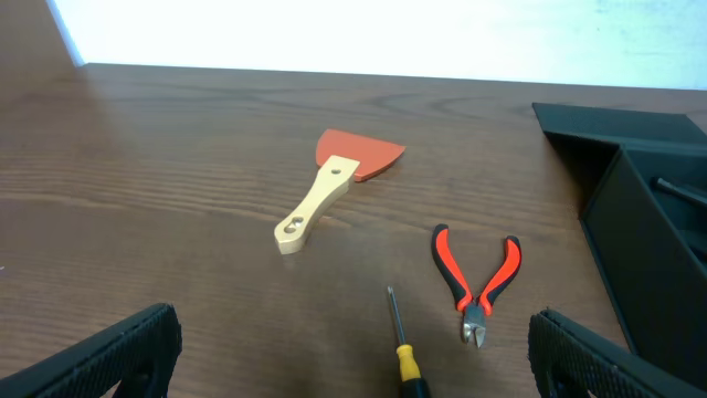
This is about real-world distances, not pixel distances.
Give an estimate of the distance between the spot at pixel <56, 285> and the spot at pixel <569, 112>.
23.6 inches
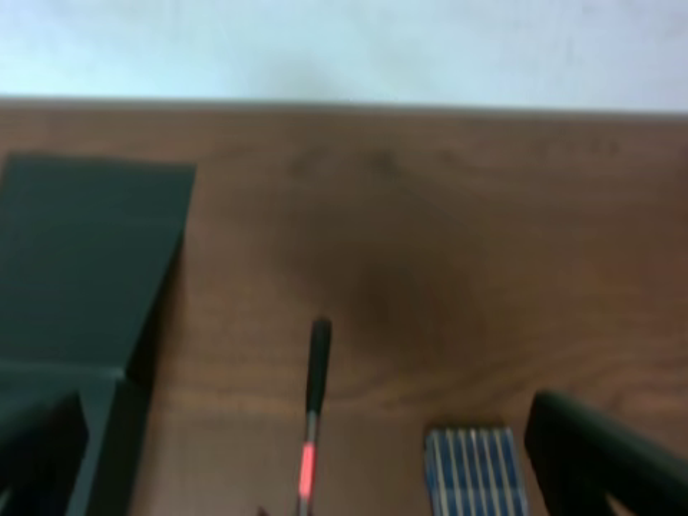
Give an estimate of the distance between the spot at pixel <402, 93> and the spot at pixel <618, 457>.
20.2 inches
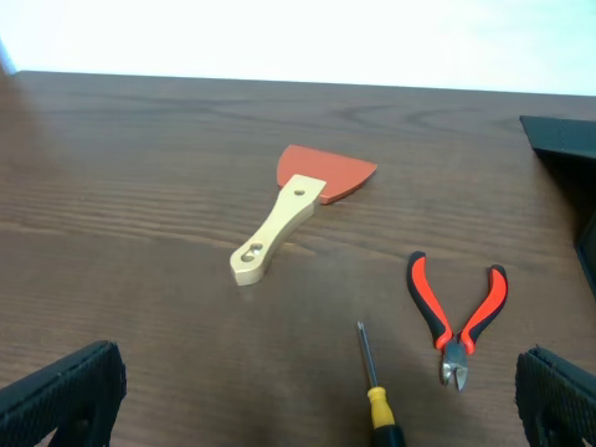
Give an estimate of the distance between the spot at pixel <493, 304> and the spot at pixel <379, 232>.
4.3 inches
